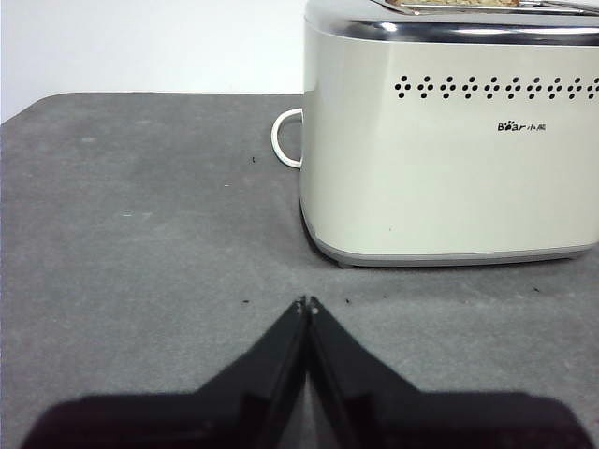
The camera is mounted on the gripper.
the spot at (85, 182) depth	46.0 cm
d(the spot at (149, 39), the spot at (245, 265))	51.7 cm
the spot at (85, 182) / the spot at (545, 315) distance	44.9 cm
estimated depth of the spot at (581, 387)	24.9 cm
nearer of the spot at (149, 39) and the spot at (156, 241)	the spot at (156, 241)
the spot at (245, 265) depth estimate	34.9 cm
